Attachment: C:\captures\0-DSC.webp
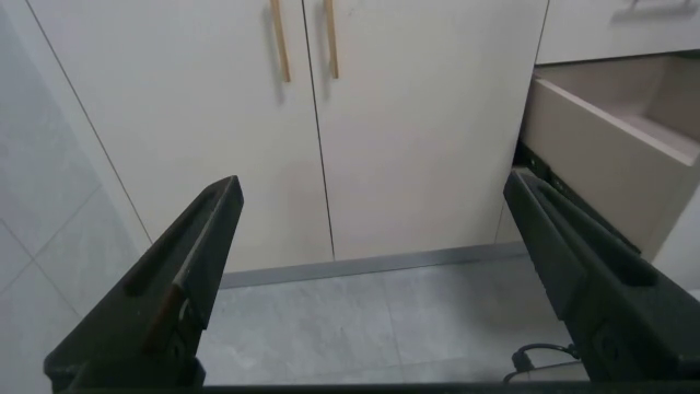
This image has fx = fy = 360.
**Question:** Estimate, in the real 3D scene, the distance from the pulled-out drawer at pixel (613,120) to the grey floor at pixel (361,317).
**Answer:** 26.4in.

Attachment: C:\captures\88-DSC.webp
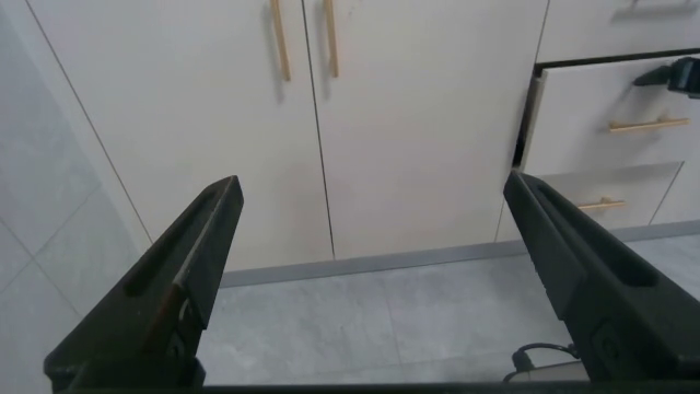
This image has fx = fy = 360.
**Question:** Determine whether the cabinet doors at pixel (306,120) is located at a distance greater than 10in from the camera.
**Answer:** Yes.

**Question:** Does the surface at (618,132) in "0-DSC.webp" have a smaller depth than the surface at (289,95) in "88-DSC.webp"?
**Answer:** Yes.

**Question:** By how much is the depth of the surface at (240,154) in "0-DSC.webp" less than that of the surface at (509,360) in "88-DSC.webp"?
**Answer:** 4.5in.

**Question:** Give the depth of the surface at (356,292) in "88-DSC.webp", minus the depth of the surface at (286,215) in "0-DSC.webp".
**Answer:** 5.9in.

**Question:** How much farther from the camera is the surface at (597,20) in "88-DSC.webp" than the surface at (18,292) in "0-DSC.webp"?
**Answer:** 5.5in.

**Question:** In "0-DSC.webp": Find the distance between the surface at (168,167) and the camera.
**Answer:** 27.4in.

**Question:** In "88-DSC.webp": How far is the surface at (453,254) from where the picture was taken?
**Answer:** 39.8in.

